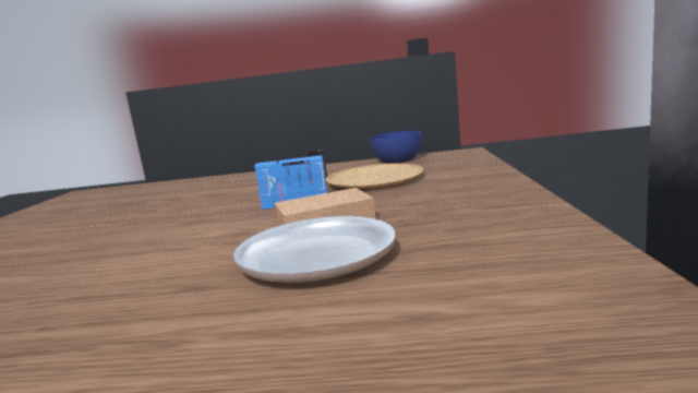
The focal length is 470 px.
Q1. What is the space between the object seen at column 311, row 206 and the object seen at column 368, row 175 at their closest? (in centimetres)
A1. approximately 7.2 cm

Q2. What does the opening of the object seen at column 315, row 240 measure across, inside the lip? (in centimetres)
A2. approximately 13.7 cm

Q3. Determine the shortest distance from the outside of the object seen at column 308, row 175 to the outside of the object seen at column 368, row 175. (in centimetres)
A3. approximately 3.3 cm

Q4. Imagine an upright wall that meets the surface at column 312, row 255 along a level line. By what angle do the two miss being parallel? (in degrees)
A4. approximately 90 degrees

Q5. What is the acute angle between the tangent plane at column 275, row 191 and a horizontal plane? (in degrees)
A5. approximately 90 degrees

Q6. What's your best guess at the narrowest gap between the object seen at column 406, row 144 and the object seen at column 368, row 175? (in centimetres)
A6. approximately 4.5 cm

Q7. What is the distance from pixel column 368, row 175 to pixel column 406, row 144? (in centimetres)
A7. approximately 10.7 cm

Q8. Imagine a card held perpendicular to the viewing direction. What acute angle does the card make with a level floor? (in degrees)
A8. approximately 76 degrees

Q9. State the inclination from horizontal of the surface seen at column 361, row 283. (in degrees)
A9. approximately 0 degrees

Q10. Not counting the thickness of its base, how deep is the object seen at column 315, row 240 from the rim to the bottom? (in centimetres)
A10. approximately 1.4 cm

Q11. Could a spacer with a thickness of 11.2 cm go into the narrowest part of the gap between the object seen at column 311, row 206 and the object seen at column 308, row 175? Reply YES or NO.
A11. NO

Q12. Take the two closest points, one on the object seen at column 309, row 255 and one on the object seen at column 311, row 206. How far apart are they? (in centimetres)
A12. approximately 0.5 cm

